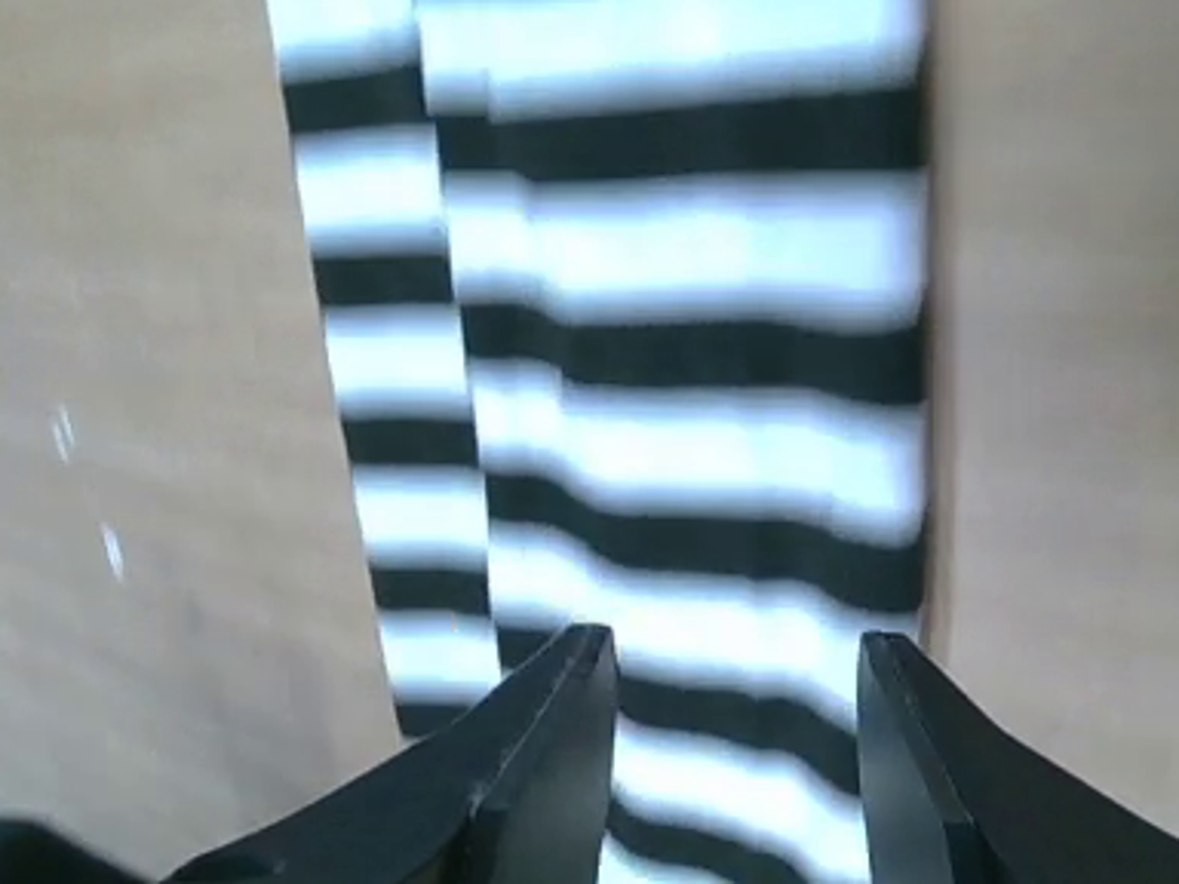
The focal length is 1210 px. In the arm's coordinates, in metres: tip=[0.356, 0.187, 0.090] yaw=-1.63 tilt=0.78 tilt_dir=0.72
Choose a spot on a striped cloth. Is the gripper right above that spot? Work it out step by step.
Striped cloth: at (600, 16)
Going straight down, the gripper lands at: (988, 487)
Error right in the picture ≈ -0.079 m
Error up in the picture ≈ 0.076 m
Picture right, in the arm's axes = (cos(yaw), sin(yaw)) = (cos(-1.63), sin(-1.63)) = (-0.059, -0.998)
Picture up, in the arm's axes = (-sin(yaw), cos(yaw)) = (0.998, -0.059)
Move = error right × picture right + error up × picture up = -0.079 × (-0.059, -0.998) + 0.076 × (0.998, -0.059) = (0.081, 0.074) m
New position = tip + move = (0.356, 0.187) + (0.081, 0.074) = (0.437, 0.261) m
Length of the move = √(0.081² + 0.074²) = 0.110 m
Lined up (within 0.02 m)? 0.110 ≥ 0.02, so no
